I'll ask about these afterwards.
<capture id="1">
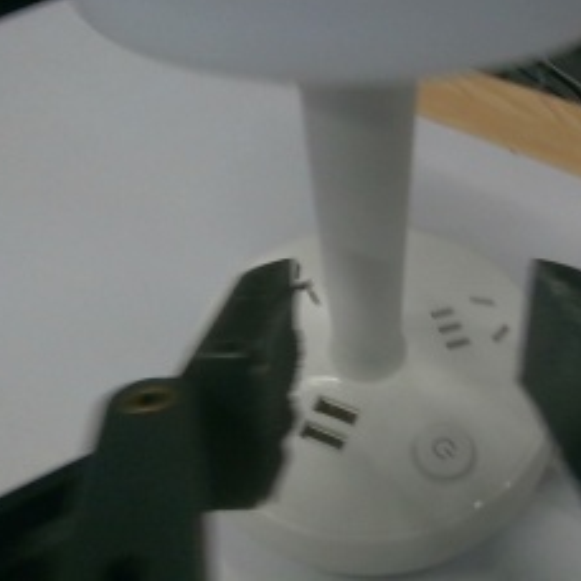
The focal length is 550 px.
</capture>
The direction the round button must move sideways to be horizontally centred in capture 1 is left.
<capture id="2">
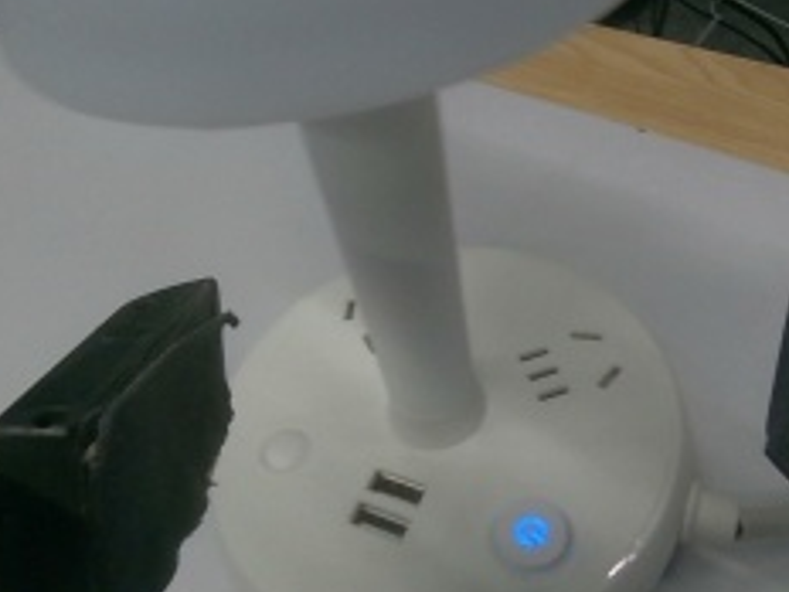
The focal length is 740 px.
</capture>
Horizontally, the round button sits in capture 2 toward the right.
